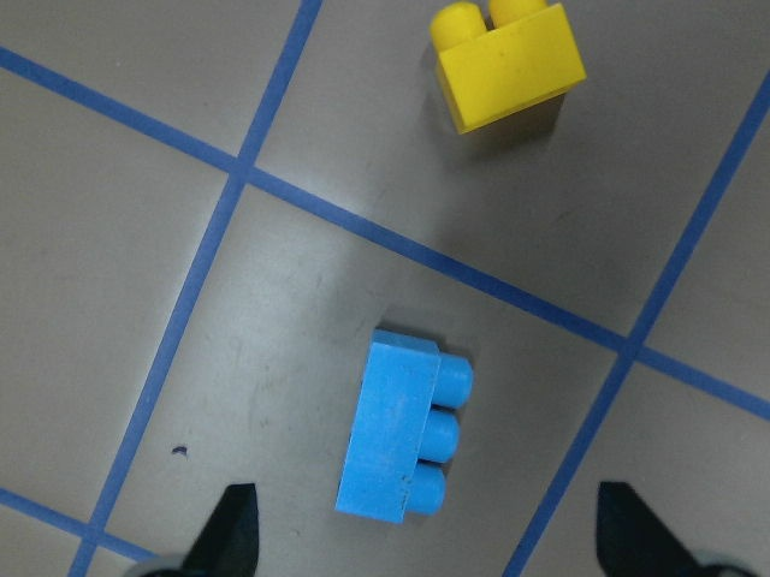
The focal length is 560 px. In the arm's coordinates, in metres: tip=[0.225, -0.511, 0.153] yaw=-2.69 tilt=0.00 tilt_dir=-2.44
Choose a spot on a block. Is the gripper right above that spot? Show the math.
Block: at (404, 433)
Where the gripper would land: (413, 373)
Gap right in the picture: about -0.005 m
Gap up in the picture: about -0.032 m
Picture right, in the arm's axes = (cos(yaw), sin(yaw)) = (cos(-2.69), sin(-2.69)) = (-0.900, -0.436)
Picture up, in the arm's axes = (-sin(yaw), cos(yaw)) = (0.436, -0.900)
Move = gap right * picture right + gap up * picture up = -0.005 * (-0.900, -0.436) + (-0.032) * (0.436, -0.900) = (-0.009, 0.031) m
New position = tip + move = (0.225, -0.511) + (-0.009, 0.031) = (0.216, -0.480) m
Distance to move = sqrt((-0.009)^2 + 0.031^2) = 0.032 m
Lined up (within 0.02 m)? 0.032 >= 0.02, so no
